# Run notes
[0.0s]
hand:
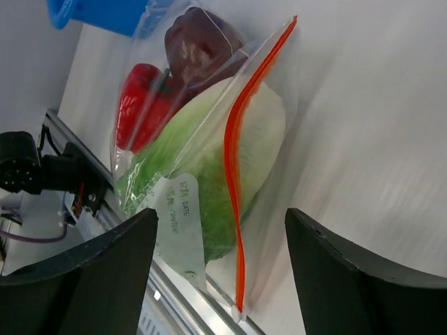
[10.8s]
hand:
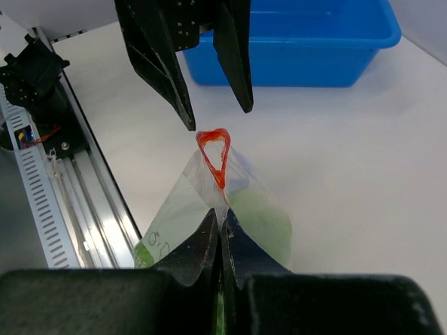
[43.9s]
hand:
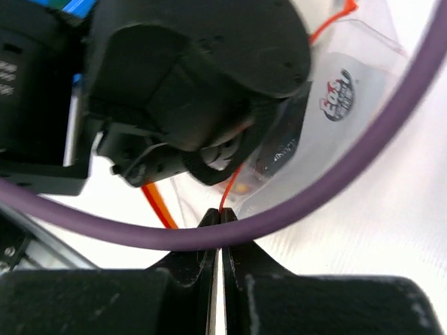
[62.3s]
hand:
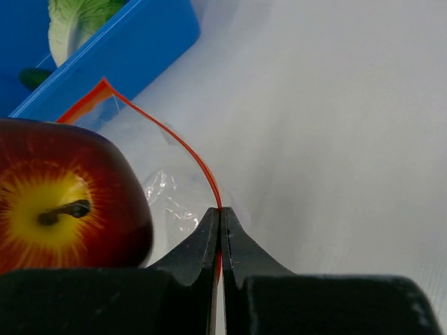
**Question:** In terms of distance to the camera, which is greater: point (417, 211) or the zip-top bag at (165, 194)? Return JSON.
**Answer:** {"value": "zip-top bag at (165, 194)"}

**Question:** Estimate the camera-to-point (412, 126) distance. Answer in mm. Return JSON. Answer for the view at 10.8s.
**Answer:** {"value_mm": 542}

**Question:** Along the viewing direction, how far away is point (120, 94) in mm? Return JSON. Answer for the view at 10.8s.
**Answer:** {"value_mm": 593}

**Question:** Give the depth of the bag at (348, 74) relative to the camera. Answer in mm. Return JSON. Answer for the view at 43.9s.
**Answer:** {"value_mm": 329}

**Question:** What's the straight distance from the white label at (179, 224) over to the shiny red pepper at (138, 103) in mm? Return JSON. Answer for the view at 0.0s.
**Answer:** {"value_mm": 120}

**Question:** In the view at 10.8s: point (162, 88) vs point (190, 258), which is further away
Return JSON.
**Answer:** {"value": "point (162, 88)"}

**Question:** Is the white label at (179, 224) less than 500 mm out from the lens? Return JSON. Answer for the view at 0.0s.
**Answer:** {"value": true}

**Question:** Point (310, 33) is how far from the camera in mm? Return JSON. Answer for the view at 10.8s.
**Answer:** {"value_mm": 681}

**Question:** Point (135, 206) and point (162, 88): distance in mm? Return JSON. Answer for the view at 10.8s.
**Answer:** {"value_mm": 285}

